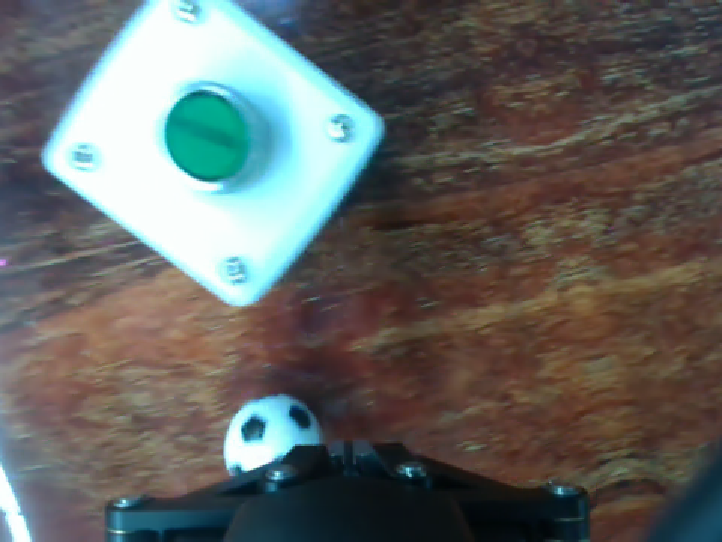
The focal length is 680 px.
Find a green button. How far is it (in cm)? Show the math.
Location: (206, 128)
Opposite edges: (175, 105), (239, 169)
Apparent size = √((239 - 175)² + (169 - 105)²) = 91 px
True size ≈ 2.4 cm
Depth = focal length × true size / apparent size = 680 × 2.4 / 91 = 17.9 cm
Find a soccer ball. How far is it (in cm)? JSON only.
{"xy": [262, 414], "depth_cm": 24.8}
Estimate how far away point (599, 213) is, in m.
0.27
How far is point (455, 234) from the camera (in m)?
0.27
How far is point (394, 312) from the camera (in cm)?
27.2
